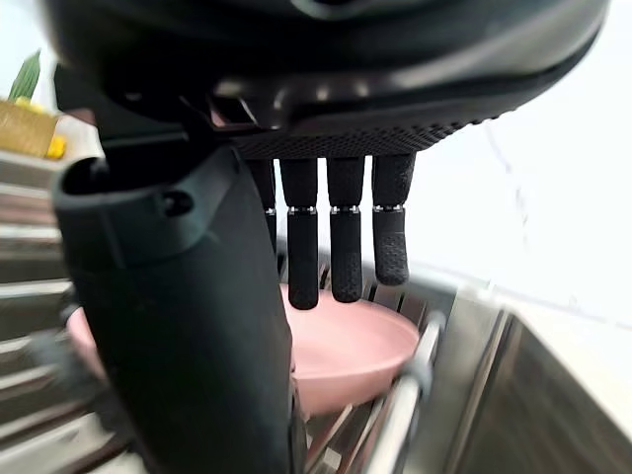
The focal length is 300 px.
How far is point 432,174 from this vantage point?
1.363 feet

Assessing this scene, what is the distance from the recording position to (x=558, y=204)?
1.165 feet

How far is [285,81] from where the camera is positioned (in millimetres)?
47

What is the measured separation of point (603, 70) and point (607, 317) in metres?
0.289

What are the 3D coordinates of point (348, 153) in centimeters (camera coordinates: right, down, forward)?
(0.8, -2.7, 9.0)

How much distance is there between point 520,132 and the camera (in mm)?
374

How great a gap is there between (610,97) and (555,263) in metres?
0.204

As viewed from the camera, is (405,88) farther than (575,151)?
No

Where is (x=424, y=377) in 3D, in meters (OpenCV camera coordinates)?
(0.049, 0.066, 0.143)

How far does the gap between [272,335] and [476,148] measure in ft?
1.373

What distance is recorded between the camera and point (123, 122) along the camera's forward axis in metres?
0.051

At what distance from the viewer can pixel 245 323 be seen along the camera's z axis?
0.191 ft

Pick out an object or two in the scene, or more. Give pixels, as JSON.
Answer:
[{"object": "dish", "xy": [367, 348]}]

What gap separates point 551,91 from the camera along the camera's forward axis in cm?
36.3

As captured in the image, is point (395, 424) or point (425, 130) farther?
point (395, 424)

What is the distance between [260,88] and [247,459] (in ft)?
0.253

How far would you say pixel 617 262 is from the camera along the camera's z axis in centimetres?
33.0
